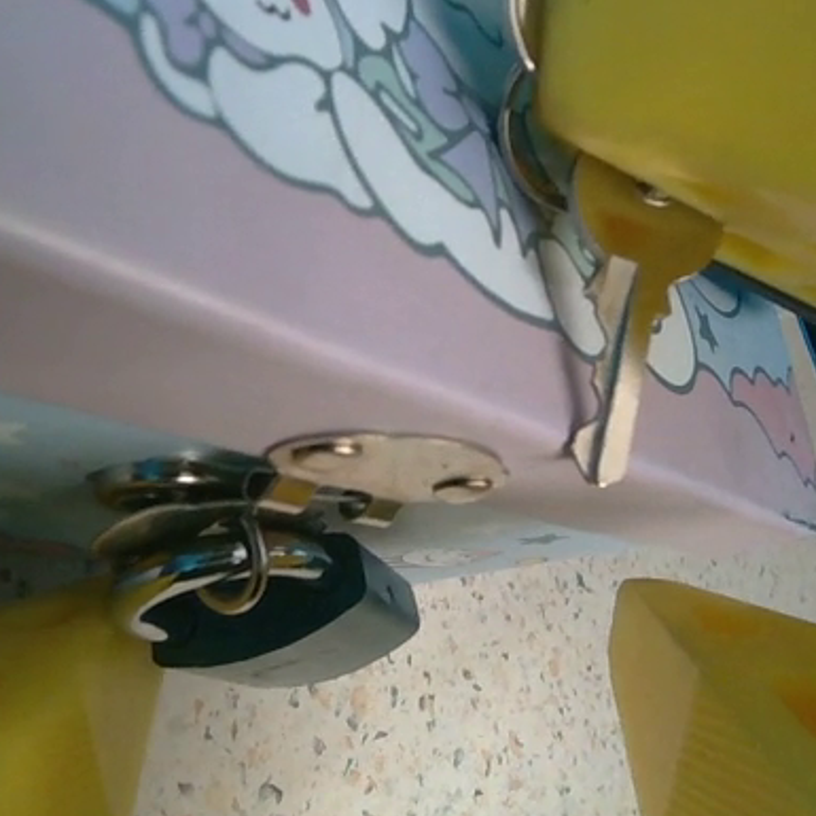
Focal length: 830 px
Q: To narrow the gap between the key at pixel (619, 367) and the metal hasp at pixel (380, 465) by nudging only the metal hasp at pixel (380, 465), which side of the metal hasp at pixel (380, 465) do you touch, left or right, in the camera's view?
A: left
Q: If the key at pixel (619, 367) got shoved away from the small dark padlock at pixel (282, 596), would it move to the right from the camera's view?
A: yes
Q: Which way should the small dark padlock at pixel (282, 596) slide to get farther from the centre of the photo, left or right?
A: left
